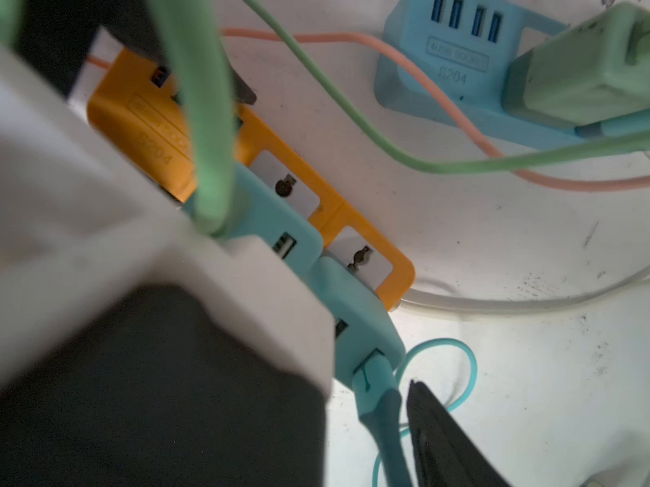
<question>What direction, left or right, puts the gripper in line with the green charger at column 607, row 70?</question>
<answer>right</answer>
